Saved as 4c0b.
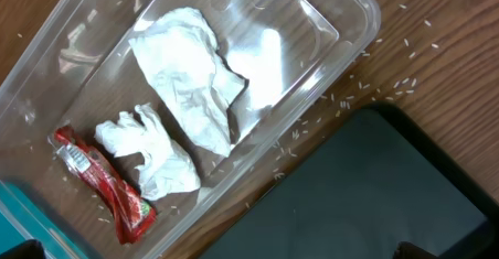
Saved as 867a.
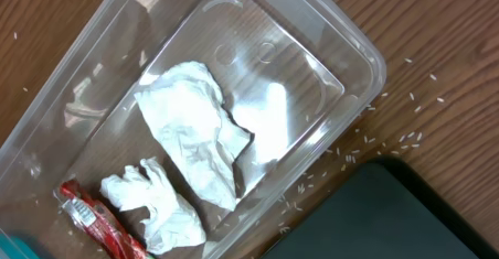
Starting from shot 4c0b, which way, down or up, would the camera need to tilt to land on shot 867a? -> up
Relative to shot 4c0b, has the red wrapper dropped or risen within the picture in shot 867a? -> dropped
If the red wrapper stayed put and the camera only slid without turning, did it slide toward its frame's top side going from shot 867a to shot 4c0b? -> no
